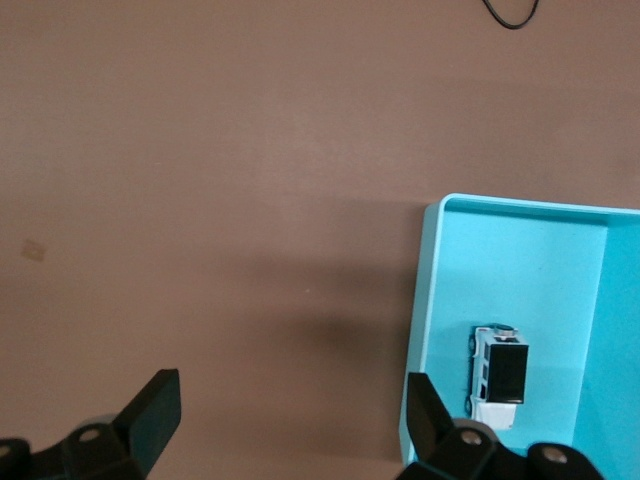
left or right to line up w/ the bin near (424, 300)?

right

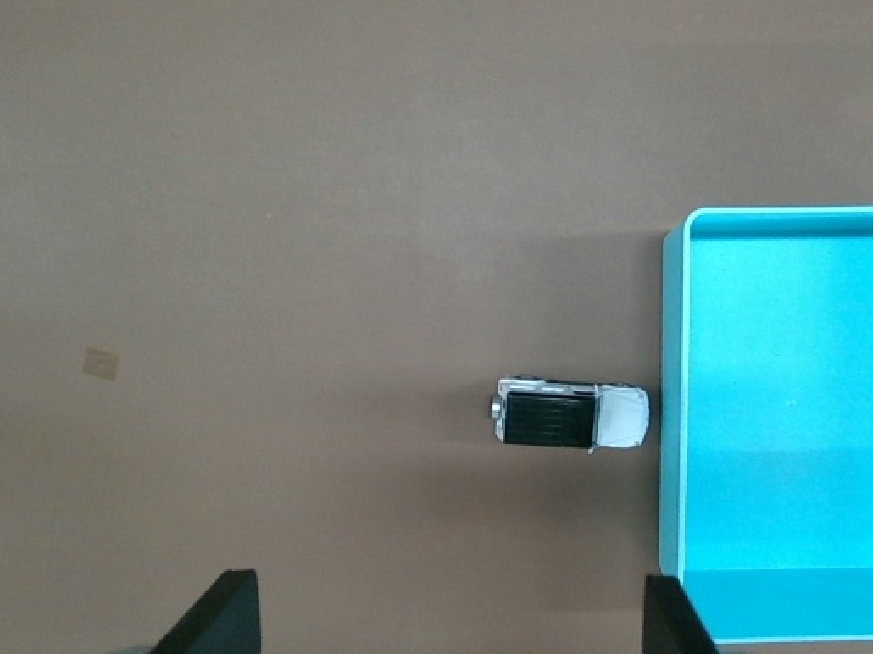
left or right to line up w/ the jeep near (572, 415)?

right

